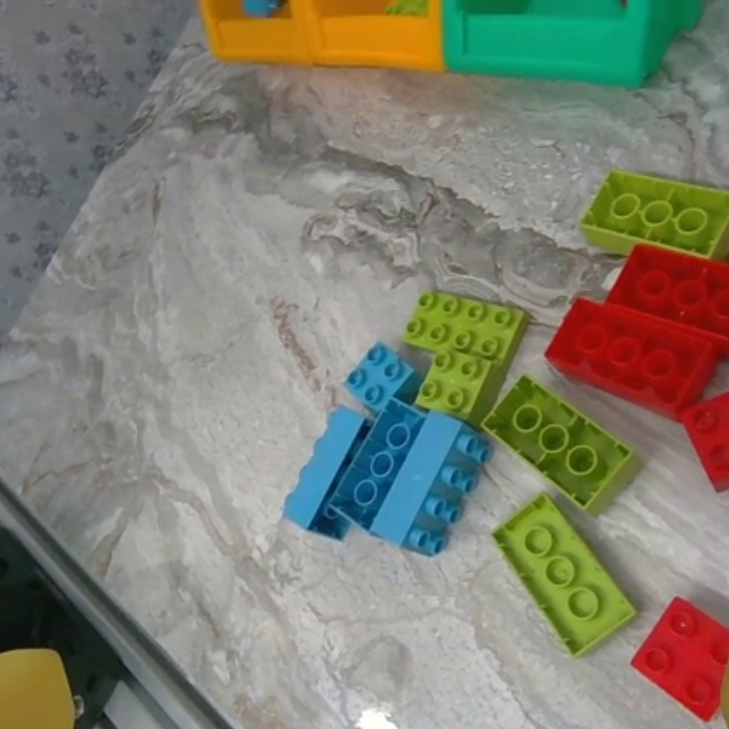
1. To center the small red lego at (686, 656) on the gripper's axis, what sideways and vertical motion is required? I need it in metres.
right 0.107m / down 0.110m
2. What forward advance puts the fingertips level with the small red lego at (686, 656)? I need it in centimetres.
around 11.4cm
